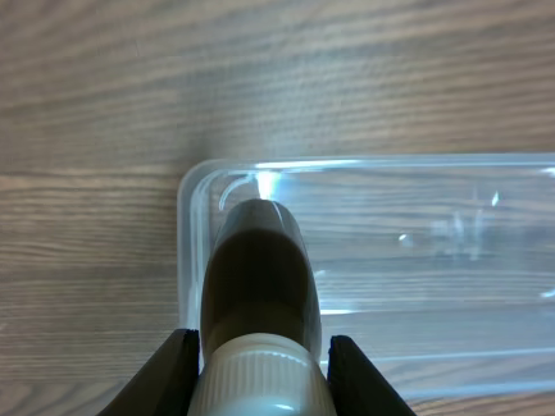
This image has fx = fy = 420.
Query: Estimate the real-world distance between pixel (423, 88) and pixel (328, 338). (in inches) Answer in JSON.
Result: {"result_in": 8.0}
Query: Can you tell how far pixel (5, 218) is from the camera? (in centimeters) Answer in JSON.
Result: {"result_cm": 28.8}
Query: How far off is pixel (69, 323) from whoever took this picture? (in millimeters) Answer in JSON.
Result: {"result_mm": 303}
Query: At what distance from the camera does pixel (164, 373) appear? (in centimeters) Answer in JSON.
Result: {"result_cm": 7.2}
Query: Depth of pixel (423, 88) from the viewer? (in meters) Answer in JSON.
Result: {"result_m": 0.314}
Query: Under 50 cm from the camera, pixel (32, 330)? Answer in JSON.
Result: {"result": true}
